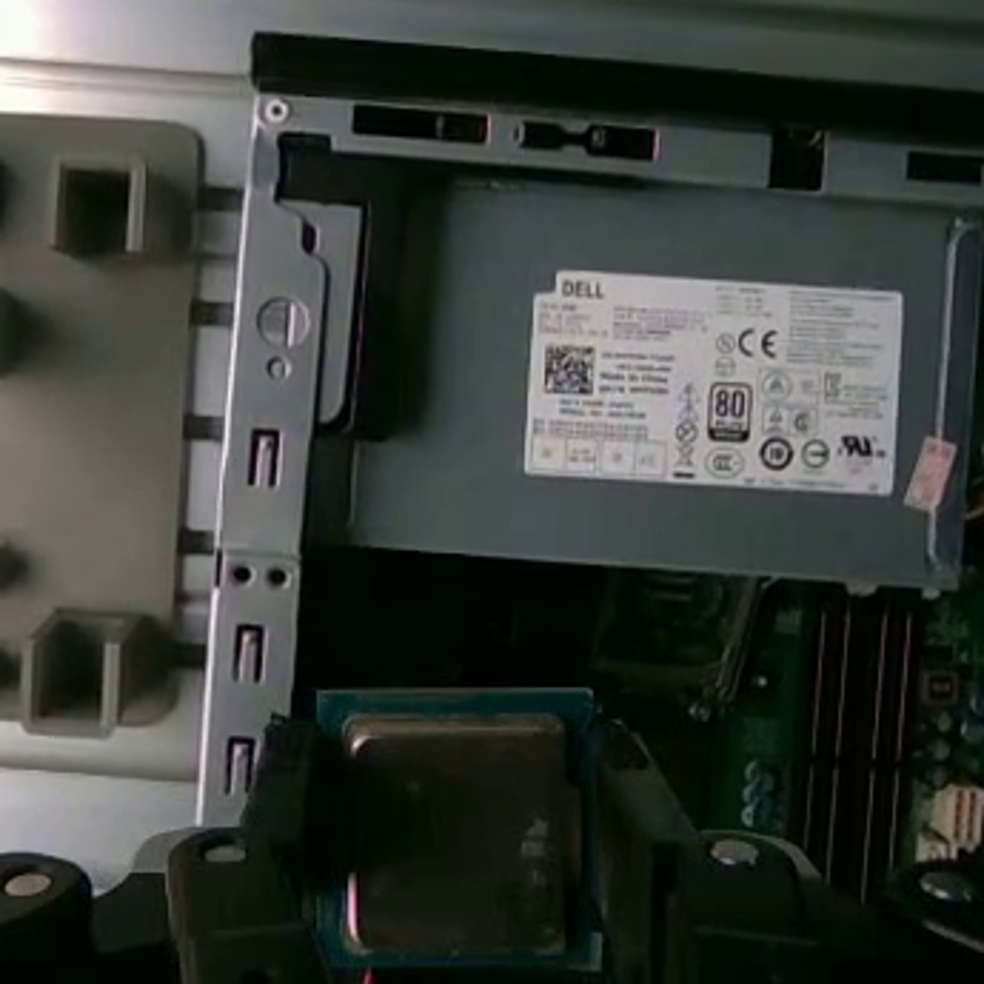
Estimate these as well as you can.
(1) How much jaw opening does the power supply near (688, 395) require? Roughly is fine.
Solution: 3 inches
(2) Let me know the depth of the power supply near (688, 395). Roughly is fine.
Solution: 9 inches
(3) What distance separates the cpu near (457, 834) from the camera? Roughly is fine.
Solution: 6 inches
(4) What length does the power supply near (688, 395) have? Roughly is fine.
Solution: 5 inches
